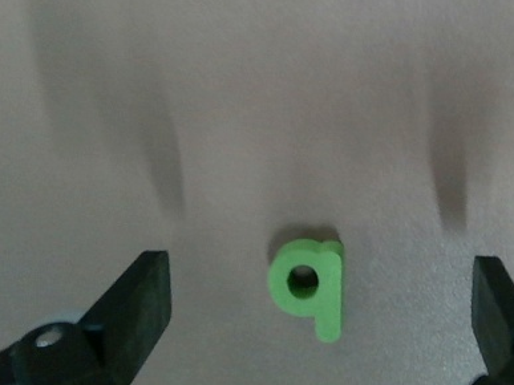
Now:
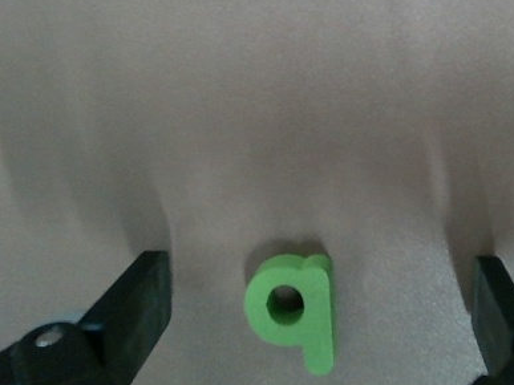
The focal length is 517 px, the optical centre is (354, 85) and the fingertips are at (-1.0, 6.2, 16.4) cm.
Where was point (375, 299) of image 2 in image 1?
[378, 282]
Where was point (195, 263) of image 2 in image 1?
[226, 241]
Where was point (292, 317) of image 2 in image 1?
[308, 292]
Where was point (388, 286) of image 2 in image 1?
[390, 271]
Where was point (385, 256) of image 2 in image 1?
[389, 245]
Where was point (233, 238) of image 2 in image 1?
[258, 220]
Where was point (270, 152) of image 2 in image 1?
[289, 142]
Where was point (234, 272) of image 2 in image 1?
[259, 251]
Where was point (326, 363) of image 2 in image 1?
[333, 333]
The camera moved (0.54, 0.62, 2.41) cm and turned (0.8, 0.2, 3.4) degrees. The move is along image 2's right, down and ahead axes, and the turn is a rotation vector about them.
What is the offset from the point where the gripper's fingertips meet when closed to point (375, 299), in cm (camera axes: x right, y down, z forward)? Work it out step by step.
Match in image 1: (378, 282)
Lens distortion: small
Without the rotation = (378, 282) rotated by (-0.8, -0.2, -3.4) degrees = (388, 289)
Parallax in x = 388 - 375 = 13 px
Pixels from centre = 388 - 354 = 34 px
Depth = (focal length * move right - pixels from centre * move ahead) / parallax = (517 * 0.54 - 34 * 2.41) / 13 = (279.18 - 81.94) / 13 = 197.24 / 13 = 15.2 cm
Right of the camera = (x - centre x) * depth / focal length = (375 - 354) * 15.2 / 517 = 0.6 cm
Down from the camera = (y - centre y) * depth / focal length = (299 - 85) * 15.2 / 517 = 6.3 cm
From the fingertips = (right, down, depth) - fingertips = (0.6, 6.3, 15.2) - (-1.0, 6.2, 16.4) = (1.6, 0.1, -1.2) cm
Would closing now pinch that exact spot? yes
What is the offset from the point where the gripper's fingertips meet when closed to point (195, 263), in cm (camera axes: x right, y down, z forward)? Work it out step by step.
Match in image 1: (226, 241)
Lens distortion: small
Without the rotation = (226, 241) rotated by (-0.8, -0.2, -3.4) degrees = (233, 256)
Parallax in x = 233 - 195 = 38 px
Pixels from centre = 233 - 354 = -121 px
Depth = (focal length * move right - pixels from centre * move ahead) / parallax = (517 * 0.54 - (-121) * 2.41) / 38 = (279.18 - (-291.61)) / 38 = 570.79 / 38 = 15.0 cm
Right of the camera = (x - centre x) * depth / focal length = (195 - 354) * 15.0 / 517 = -4.6 cm
Down from the camera = (y - centre y) * depth / focal length = (263 - 85) * 15.0 / 517 = 5.2 cm
From the fingertips = (right, down, depth) - fingertips = (-4.6, 5.2, 15.0) - (-1.0, 6.2, 16.4) = (-3.6, -1.0, -1.4) cm
Would closing now pinch that exact spot? maybe
